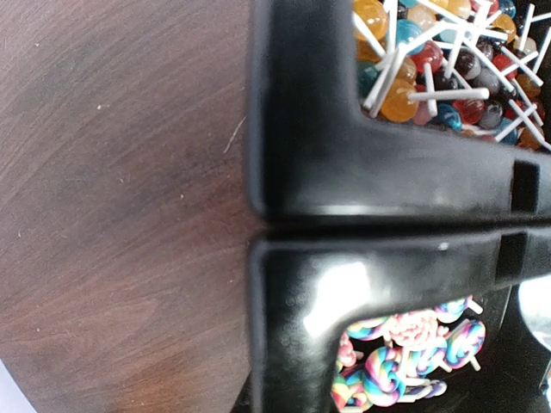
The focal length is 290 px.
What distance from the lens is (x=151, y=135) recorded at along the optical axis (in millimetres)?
165

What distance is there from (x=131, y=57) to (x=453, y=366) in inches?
10.68

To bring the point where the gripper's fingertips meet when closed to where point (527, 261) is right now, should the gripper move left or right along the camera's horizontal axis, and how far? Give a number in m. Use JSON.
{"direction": "right", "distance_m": 0.047}

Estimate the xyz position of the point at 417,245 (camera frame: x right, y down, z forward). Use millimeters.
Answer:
(20, 4, 39)

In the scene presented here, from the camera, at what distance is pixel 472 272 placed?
0.042m

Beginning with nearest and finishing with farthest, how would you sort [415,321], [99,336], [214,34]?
1. [415,321]
2. [214,34]
3. [99,336]

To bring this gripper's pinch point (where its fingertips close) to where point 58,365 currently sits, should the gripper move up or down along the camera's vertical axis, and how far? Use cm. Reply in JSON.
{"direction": "down", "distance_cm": 8.4}

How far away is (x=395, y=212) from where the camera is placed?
38 mm

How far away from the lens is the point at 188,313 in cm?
17.7

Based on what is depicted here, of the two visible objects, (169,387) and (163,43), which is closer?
(163,43)

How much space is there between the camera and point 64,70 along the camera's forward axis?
160 millimetres

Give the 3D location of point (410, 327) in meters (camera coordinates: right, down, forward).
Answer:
(0.056, 0.049, 0.112)

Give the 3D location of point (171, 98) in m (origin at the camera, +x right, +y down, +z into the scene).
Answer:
(-0.070, -0.073, 0.163)

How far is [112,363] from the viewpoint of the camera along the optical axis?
182 mm

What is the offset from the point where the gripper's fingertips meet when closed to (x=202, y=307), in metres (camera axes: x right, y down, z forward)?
(-0.053, 0.007, 0.083)

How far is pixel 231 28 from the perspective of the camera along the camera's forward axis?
15.8 cm

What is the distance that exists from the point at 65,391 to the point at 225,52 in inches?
12.71

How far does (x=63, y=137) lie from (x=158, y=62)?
0.090 meters

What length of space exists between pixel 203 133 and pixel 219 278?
8.9cm

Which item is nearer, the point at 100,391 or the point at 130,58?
the point at 130,58

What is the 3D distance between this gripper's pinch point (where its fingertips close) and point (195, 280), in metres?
0.099

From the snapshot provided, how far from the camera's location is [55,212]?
0.171 metres

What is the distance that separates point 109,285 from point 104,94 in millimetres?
133

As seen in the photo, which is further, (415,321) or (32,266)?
(32,266)

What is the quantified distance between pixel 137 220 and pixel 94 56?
0.420ft

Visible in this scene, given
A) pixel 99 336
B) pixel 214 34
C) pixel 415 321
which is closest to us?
pixel 415 321

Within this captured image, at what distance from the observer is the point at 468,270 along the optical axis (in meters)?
0.041
